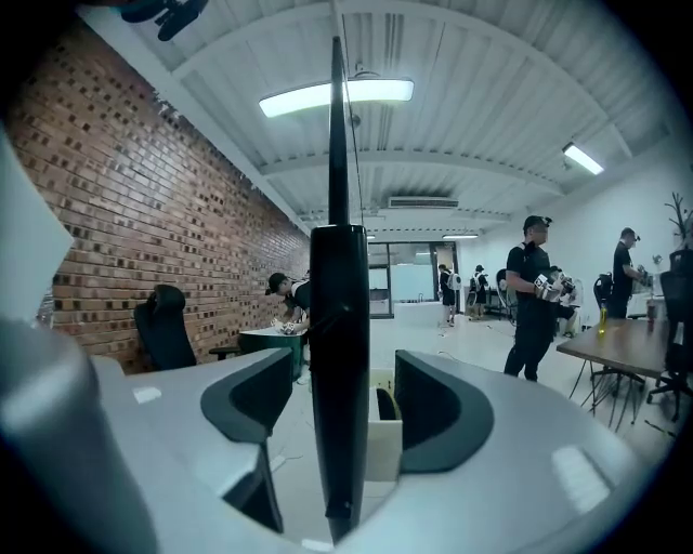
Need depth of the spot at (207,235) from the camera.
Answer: 110.9 cm
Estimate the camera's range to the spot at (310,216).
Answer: 311.4 cm
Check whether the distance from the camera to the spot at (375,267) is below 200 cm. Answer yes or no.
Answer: No
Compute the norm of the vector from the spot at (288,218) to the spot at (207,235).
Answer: 171.2 cm
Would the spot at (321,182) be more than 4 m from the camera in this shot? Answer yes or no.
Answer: No
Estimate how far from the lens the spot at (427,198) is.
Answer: 248.6 cm
